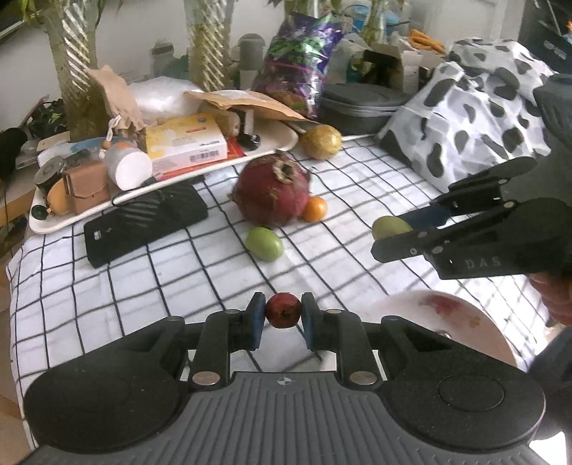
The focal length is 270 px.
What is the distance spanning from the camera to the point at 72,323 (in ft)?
0.595

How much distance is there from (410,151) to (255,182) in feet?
0.977

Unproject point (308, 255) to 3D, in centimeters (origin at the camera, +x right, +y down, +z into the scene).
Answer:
(2.5, 1.8, 26.7)

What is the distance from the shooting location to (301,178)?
9.94 inches

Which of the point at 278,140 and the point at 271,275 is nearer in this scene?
the point at 271,275

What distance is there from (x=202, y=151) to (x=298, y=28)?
1.021 ft

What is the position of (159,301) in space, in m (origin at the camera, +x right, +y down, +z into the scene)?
(-0.111, 0.057, 0.214)

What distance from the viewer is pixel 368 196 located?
0.341m

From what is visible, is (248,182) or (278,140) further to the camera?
(278,140)

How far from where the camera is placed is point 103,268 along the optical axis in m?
0.226

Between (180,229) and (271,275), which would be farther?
(180,229)

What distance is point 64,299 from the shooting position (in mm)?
194

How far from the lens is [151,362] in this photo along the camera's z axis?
6.3 cm

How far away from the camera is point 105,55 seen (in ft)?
1.826

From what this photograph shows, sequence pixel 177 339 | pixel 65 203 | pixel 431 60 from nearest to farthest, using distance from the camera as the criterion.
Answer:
pixel 177 339 < pixel 65 203 < pixel 431 60

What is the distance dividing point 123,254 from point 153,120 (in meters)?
0.227

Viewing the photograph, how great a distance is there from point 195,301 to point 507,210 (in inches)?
9.59

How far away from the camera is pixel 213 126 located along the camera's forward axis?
14.20 inches

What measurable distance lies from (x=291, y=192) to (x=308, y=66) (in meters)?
0.286

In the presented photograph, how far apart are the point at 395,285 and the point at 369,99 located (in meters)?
0.332

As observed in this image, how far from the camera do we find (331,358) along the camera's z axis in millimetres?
162

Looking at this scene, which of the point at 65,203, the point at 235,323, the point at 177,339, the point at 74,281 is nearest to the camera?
the point at 177,339

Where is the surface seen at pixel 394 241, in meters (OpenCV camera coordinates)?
(0.076, 0.002, 0.172)
